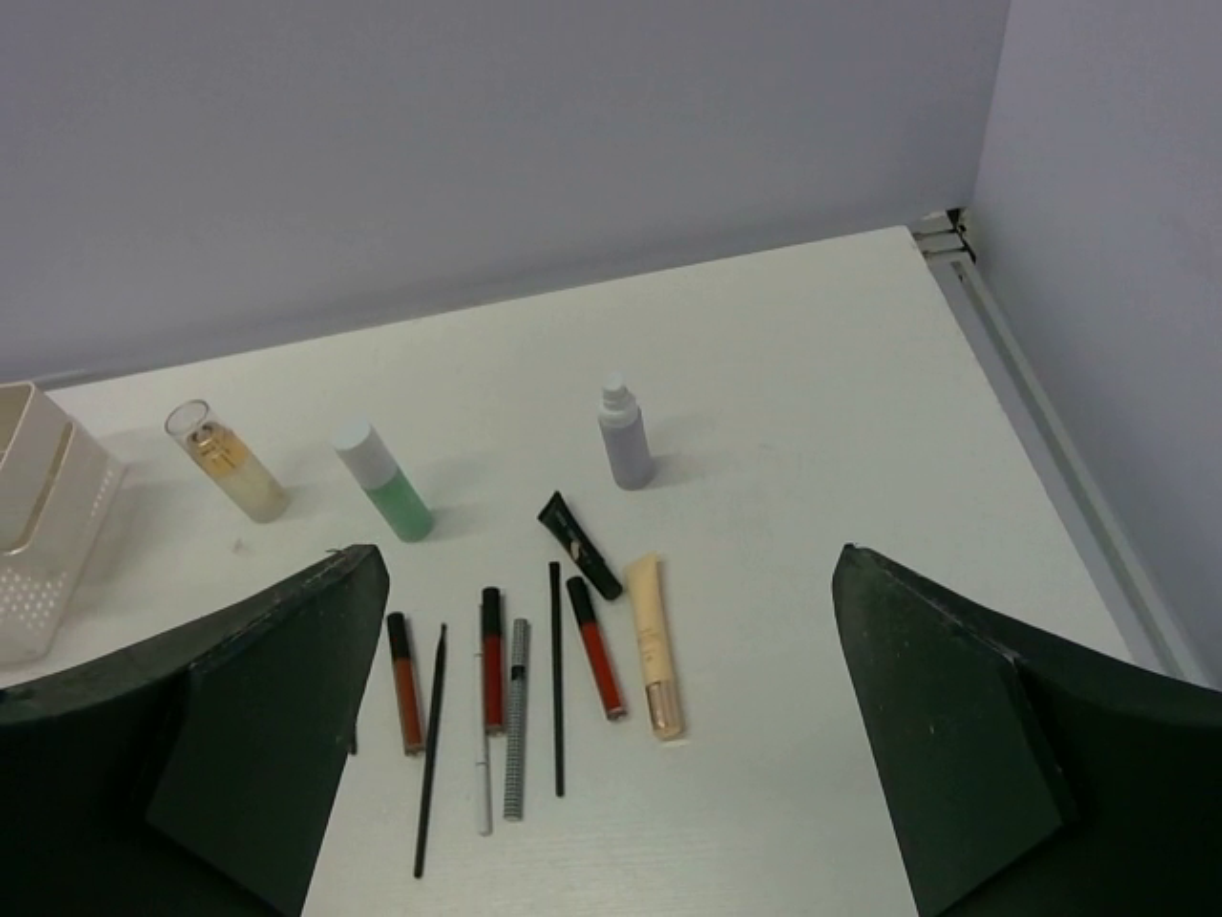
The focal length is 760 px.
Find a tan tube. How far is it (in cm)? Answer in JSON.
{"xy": [642, 572], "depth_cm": 51.5}
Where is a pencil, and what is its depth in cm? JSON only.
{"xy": [440, 663], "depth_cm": 51.2}
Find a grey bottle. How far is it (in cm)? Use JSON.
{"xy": [621, 421], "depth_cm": 51.6}
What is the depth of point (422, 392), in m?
0.691
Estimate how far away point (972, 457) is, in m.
0.531
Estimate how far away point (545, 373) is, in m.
0.673
